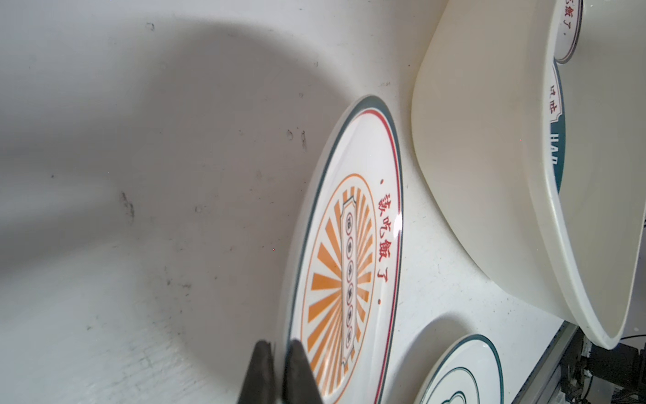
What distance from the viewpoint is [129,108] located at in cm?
11.2

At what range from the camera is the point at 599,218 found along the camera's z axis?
1.318 ft

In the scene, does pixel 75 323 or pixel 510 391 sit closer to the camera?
pixel 75 323

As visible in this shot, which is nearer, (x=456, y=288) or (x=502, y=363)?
(x=456, y=288)

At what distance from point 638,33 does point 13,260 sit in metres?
0.687

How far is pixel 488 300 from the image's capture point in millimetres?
373

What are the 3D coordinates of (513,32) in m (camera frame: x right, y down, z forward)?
(0.099, -0.085, 0.175)

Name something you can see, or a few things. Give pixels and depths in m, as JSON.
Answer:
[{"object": "orange sunburst plate", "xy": [344, 271], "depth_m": 0.162}]

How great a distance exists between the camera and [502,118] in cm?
18.1

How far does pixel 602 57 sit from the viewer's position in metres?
0.487

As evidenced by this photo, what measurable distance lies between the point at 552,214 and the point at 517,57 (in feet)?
0.257

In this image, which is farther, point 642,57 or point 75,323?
point 642,57

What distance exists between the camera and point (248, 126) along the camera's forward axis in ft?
0.495

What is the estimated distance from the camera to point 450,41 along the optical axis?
0.213m

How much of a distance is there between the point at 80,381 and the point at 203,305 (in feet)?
0.172

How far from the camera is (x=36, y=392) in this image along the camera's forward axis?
10.3 cm

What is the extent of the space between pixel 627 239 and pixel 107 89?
48.6cm

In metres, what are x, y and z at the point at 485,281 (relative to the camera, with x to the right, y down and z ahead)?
(0.166, 0.076, 0.364)
